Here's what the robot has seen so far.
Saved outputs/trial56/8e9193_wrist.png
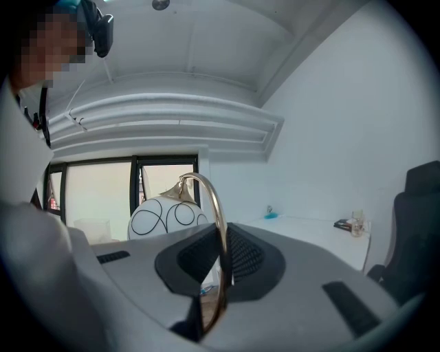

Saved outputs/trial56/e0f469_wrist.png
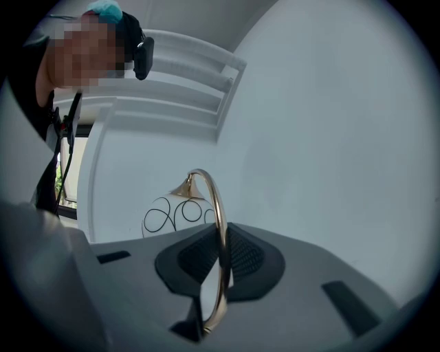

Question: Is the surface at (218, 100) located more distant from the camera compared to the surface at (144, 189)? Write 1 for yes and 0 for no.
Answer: 1

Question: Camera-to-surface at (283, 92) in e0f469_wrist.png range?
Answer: about 0.32 m

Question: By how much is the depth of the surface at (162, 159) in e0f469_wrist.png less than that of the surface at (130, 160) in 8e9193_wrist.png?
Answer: 0.50 m

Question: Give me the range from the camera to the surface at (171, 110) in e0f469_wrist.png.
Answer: about 0.75 m

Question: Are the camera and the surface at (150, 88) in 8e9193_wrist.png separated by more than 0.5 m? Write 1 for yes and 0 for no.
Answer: 1

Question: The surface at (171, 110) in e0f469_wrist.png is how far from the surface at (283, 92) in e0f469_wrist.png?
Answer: about 0.83 m

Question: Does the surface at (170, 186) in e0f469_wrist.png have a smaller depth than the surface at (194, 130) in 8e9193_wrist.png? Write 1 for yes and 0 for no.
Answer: 1

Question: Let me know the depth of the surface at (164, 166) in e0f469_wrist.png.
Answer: about 0.67 m

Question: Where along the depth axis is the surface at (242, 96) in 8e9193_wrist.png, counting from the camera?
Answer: about 1.56 m

